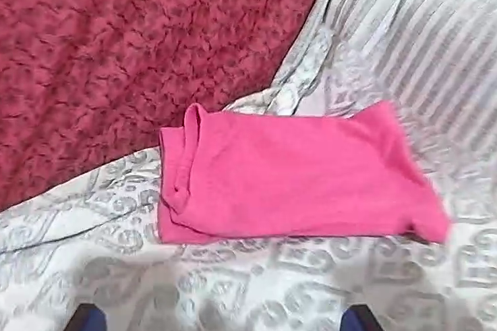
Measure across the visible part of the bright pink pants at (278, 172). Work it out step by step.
Actual size ≈ 27.6 cm
Edges: (160, 173), (422, 172)
Size in pixels = √((422 - 160)² + (173 - 172)²) = 262 px
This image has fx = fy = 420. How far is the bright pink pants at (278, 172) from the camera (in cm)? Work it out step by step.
Depth = focal length × actual size / size in pixels = 420 × 27.6 / 262 = 44.2 cm
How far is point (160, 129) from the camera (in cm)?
45.7
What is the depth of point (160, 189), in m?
0.417
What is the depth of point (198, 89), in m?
0.490
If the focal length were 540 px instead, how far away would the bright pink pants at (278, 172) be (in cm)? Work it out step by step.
Depth = focal length × actual size / size in pixels = 540 × 27.6 / 262 = 56.9 cm
